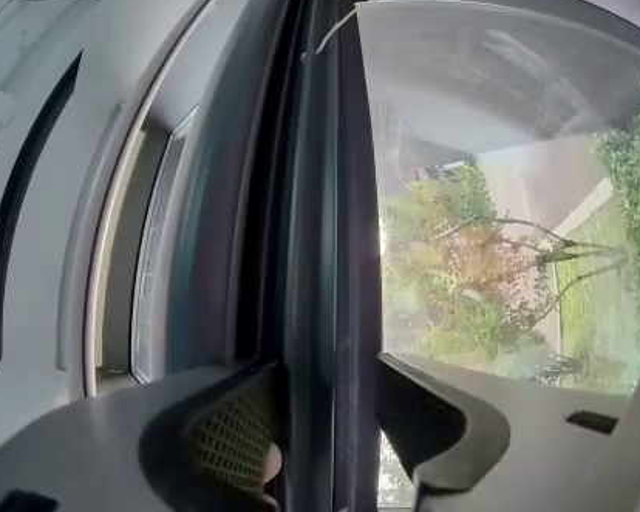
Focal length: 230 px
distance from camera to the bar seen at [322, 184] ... 108 mm
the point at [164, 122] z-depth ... 614 mm
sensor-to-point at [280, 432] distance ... 93 mm
